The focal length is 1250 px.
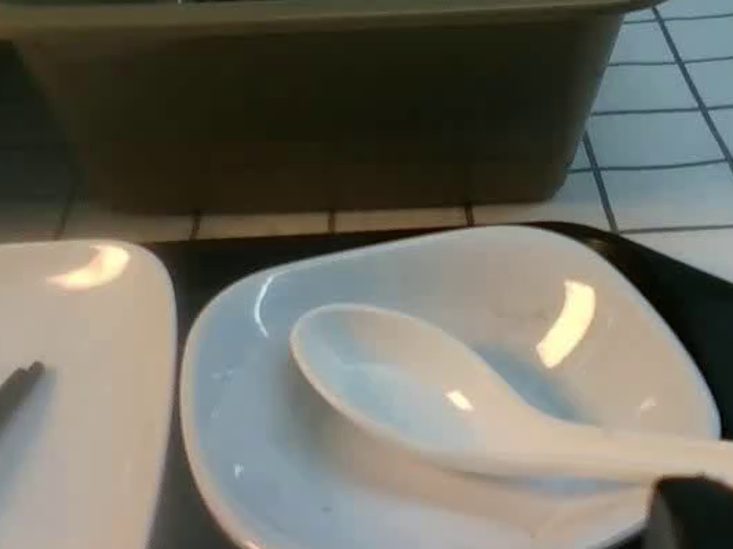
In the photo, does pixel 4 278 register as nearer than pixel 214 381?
No

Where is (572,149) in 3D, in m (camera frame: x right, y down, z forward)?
(0.071, -0.043, 0.429)

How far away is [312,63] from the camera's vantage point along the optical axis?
389 millimetres

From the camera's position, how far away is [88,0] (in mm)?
500

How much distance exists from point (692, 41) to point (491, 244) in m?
0.221

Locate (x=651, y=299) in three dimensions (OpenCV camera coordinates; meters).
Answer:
(0.085, 0.007, 0.372)

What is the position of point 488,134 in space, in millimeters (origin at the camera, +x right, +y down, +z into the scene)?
(41, -47, 416)

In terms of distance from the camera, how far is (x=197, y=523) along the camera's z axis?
324mm

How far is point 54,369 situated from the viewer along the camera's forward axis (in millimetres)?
368

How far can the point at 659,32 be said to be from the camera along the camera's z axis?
1.799 feet

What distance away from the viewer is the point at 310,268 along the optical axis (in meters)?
0.363

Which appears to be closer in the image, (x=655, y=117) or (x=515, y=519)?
(x=515, y=519)

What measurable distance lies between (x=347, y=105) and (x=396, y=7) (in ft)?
0.152

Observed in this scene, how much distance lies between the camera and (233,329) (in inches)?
13.70

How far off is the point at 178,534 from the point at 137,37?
14.7cm

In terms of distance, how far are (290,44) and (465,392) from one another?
0.119 meters

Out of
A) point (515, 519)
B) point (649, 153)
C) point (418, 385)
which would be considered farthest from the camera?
point (649, 153)

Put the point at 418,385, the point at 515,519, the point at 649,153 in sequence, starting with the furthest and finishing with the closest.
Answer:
the point at 649,153 > the point at 418,385 > the point at 515,519

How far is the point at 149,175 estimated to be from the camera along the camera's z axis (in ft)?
1.418

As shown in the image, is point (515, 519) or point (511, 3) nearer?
point (515, 519)

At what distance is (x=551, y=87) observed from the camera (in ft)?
1.310

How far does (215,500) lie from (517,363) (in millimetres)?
104

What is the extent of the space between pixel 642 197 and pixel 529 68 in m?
0.080
